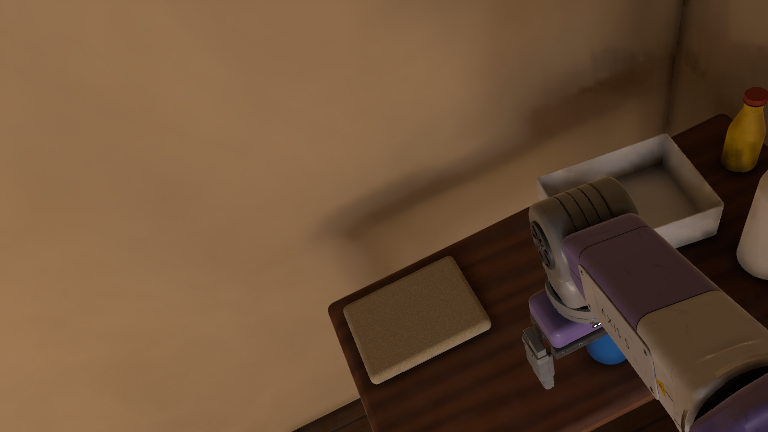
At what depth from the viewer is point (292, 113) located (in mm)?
1053

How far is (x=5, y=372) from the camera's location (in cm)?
123.1

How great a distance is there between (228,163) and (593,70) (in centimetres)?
76.1

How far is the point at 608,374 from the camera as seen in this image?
908 millimetres

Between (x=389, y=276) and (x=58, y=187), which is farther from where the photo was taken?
(x=389, y=276)

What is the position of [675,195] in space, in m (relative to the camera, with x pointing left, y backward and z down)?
(-0.512, -1.060, -0.036)

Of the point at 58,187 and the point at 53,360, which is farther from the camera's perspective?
the point at 53,360

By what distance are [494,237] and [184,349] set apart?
0.766 meters

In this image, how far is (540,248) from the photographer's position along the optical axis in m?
0.480

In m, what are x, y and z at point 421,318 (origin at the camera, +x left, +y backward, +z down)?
(-0.063, -1.019, 0.173)

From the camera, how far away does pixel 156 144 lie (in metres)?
0.998

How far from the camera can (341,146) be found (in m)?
1.144

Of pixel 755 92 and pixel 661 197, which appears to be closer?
pixel 755 92

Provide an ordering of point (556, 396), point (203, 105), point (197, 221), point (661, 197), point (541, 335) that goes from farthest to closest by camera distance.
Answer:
point (197, 221) > point (661, 197) > point (203, 105) > point (556, 396) > point (541, 335)

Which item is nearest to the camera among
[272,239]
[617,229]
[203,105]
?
[617,229]

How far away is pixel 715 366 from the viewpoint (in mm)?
300

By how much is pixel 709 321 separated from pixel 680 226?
69.3 centimetres

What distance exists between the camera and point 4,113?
87.4 centimetres

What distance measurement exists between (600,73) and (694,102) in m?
0.240

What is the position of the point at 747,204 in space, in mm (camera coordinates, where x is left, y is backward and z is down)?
(-614, -1020, -19)

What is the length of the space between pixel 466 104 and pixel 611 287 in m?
0.849

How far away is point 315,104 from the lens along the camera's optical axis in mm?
1058

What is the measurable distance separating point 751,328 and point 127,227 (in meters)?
1.018
